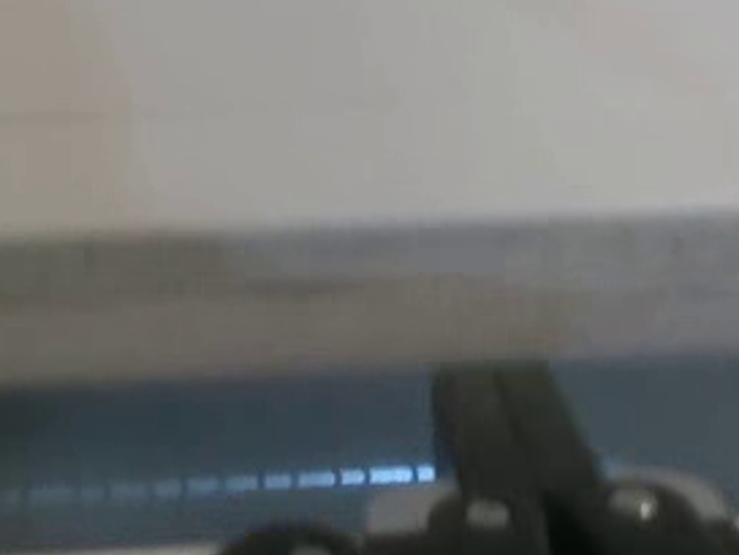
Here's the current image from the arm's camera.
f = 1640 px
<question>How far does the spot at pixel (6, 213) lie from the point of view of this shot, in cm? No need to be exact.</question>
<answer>24</answer>
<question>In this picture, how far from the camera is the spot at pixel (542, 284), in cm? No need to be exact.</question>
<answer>27</answer>
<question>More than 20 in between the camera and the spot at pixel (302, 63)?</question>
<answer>No</answer>
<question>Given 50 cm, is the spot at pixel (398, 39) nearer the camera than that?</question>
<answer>Yes</answer>
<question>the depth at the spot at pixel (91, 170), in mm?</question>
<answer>249</answer>
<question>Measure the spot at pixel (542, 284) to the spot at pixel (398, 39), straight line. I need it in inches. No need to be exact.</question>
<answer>2</answer>
